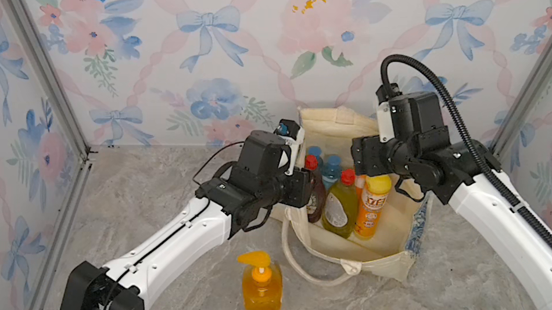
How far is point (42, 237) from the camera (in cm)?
106.6
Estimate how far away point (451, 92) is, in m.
1.136
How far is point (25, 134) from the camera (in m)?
1.002
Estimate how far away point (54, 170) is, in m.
1.145
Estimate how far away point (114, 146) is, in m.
1.269
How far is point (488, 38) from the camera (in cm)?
101.2
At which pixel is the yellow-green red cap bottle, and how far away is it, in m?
(340, 208), 0.963 m
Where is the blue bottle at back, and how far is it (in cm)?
(330, 171), 100.7 cm
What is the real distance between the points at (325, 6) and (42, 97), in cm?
71.9
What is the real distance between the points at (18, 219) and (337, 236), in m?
0.721
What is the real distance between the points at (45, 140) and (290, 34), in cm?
65.4
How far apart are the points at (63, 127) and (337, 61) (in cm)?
74.2
